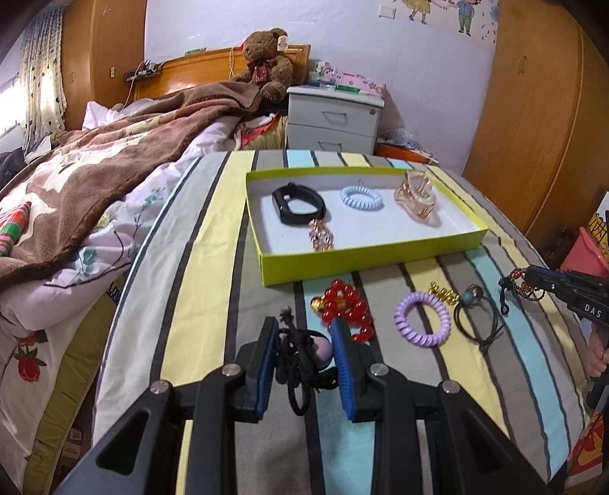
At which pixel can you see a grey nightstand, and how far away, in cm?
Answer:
(333, 123), 91.6 cm
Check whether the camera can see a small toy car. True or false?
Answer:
False
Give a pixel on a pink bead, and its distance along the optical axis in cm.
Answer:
(321, 351), 10.3 cm
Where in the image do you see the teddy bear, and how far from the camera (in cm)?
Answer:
(264, 61), 91.4 cm
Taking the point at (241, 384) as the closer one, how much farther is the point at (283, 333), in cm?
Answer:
4.4 cm
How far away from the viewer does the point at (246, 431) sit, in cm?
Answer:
10.8 cm
